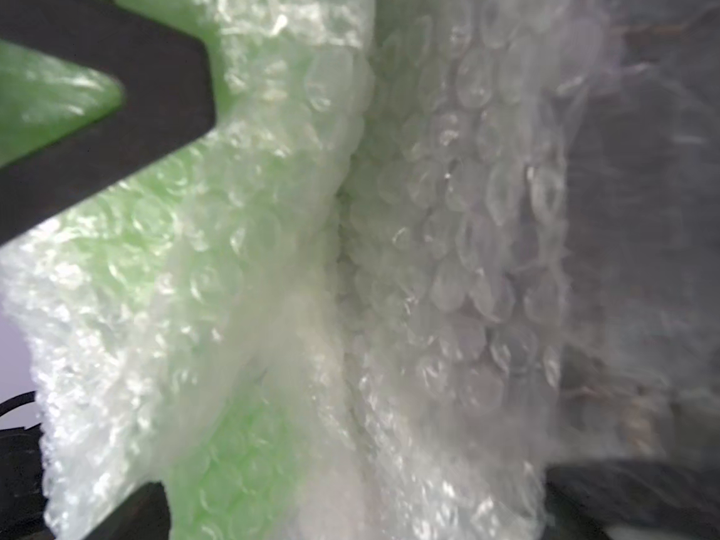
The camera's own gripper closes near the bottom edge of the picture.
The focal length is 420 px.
offset from gripper axis to the bubble wrap sheet near (x=212, y=331) - 3.1 centimetres to the left / 3.2 centimetres up
the bubble wrap sheet near (x=212, y=331) distance from viewpoint - 9.8 centimetres
